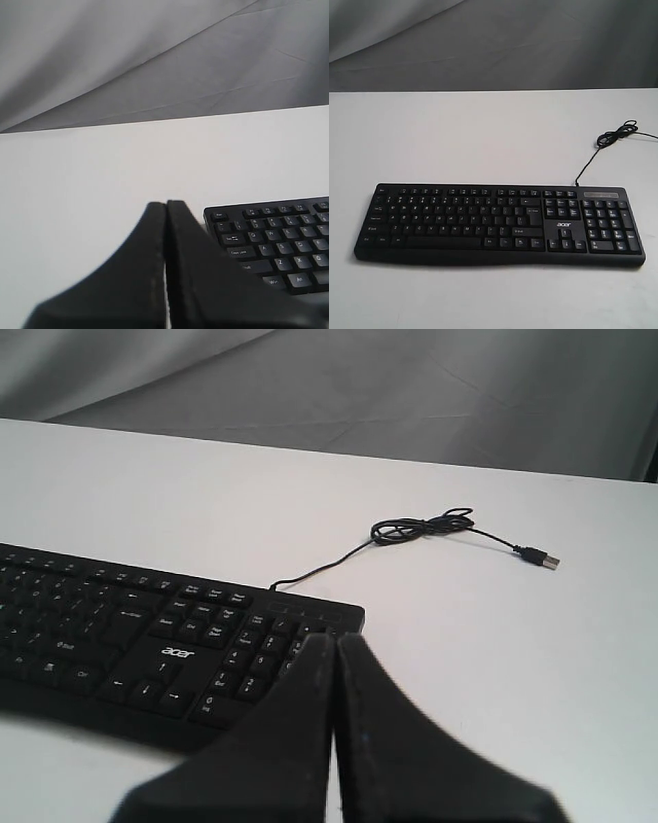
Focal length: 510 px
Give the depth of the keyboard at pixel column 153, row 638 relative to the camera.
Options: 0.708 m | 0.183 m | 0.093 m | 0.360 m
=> 0.360 m
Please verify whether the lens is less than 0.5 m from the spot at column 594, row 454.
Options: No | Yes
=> No
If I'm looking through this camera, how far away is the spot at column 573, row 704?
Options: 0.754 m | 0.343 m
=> 0.343 m
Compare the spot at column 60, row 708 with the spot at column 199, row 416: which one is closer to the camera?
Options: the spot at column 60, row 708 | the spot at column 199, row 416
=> the spot at column 60, row 708
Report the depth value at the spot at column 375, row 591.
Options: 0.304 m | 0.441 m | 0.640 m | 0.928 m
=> 0.441 m
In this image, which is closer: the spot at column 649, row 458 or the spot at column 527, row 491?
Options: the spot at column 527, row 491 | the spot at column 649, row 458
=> the spot at column 527, row 491
